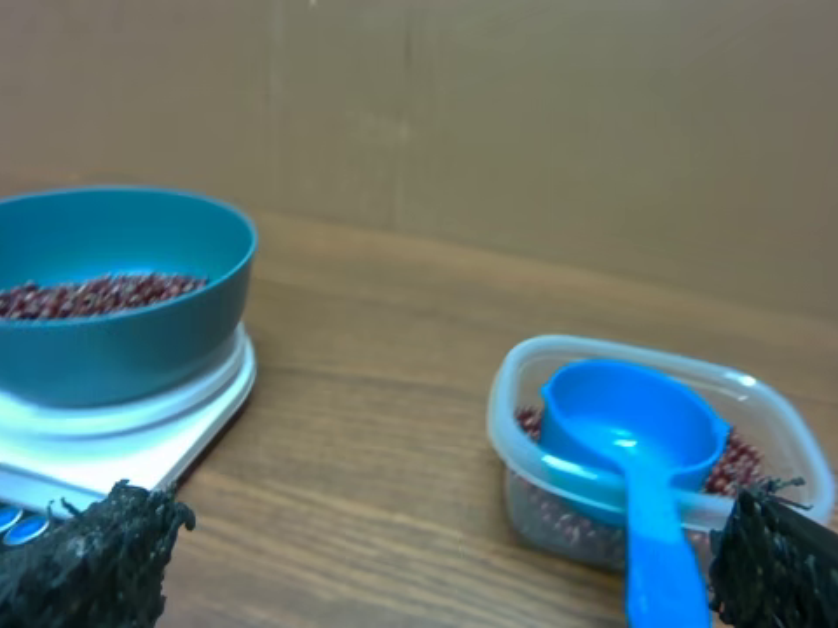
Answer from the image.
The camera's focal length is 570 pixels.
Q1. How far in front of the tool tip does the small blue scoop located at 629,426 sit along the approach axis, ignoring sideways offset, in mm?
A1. Around 192 millimetres forward.

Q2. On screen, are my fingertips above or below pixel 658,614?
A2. In the picture, the fingertips are above pixel 658,614.

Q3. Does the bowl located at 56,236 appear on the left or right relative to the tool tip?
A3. I'd say left.

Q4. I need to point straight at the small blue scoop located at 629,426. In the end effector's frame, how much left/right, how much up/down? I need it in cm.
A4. Move 9.8 centimetres right and 12.0 centimetres down.

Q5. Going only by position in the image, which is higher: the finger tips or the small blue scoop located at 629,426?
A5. In the image, the small blue scoop located at 629,426 appears higher than the finger tips.

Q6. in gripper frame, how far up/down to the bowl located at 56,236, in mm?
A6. Shift 32 millimetres down.

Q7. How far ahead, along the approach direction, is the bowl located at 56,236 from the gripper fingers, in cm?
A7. I'd say 26.7 centimetres.

